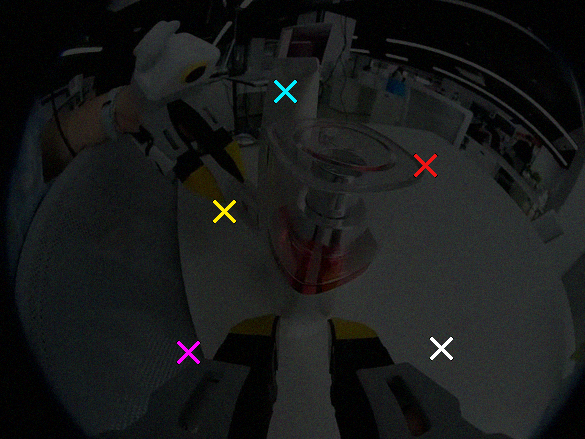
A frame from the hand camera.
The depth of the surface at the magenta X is 12.8 cm.
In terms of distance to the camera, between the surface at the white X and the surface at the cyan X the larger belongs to the surface at the white X.
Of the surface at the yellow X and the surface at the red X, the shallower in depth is the surface at the yellow X.
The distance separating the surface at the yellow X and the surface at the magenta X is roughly 18.3 cm.
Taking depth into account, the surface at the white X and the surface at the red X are 47.3 cm apart.
